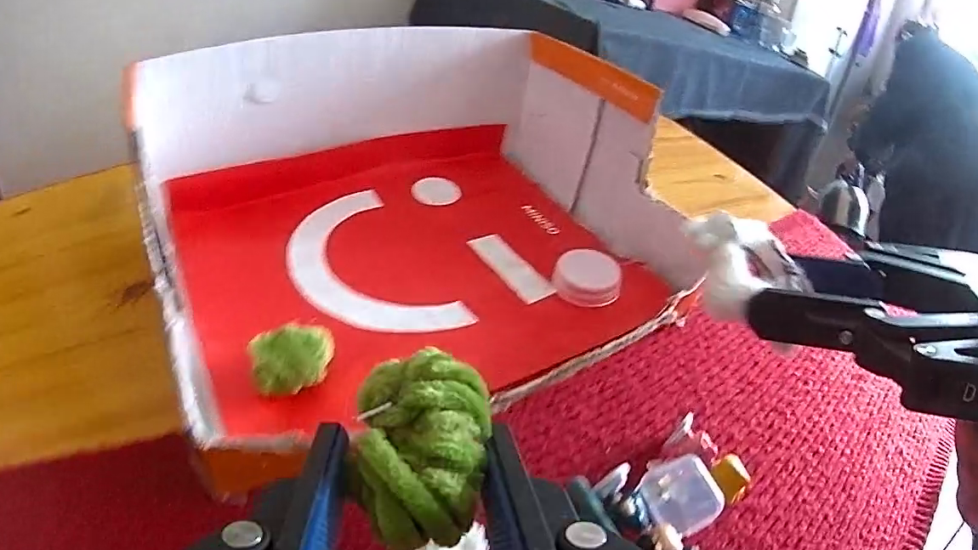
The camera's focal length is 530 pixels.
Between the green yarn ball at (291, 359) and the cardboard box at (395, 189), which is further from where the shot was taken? The cardboard box is deeper.
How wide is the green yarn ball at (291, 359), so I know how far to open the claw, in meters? Something like 0.035 m.
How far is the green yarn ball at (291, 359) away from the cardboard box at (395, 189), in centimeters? About 18.9 cm apart.
